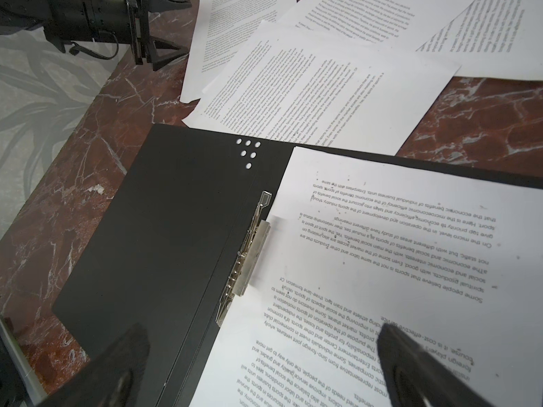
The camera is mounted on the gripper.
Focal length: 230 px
After swapping the folder with the metal clip, is the metal clip on the right or left side of the folder, as seen by the camera?
=> left
If the gripper sweeps from the far right of the camera view to the far left, does it pass the folder before or after passing its current position?
=> after
